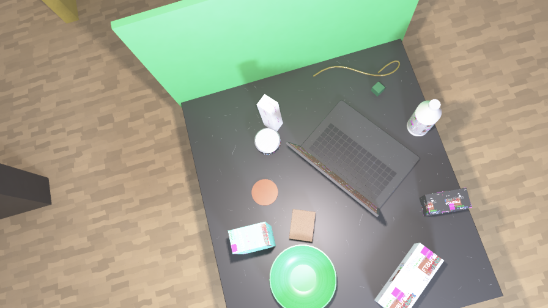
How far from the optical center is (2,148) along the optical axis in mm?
2186

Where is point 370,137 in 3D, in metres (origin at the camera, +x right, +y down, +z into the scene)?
(0.312, -0.054, 1.309)

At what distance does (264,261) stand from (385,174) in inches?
18.25

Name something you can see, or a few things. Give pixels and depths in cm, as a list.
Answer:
- box (302,225): 123.3 cm
- coaster (265,192): 130.6 cm
- can (267,141): 131.5 cm

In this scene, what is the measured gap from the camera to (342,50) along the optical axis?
53.75 inches

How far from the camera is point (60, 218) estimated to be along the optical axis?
2058 millimetres

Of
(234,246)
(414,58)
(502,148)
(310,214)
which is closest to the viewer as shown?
(234,246)

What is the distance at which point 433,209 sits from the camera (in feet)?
3.87

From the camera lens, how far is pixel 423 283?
1133 millimetres

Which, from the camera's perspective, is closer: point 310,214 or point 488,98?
point 310,214

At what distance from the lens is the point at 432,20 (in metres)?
2.13

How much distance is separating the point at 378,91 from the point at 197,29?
61.6cm

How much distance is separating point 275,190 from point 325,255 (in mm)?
258

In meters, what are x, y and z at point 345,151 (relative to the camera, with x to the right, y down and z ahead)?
(0.230, -0.007, 1.304)

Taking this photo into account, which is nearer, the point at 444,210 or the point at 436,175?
the point at 444,210

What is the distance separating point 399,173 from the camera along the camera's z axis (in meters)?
1.27

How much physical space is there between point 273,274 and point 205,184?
1.196ft

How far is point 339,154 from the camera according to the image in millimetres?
1304
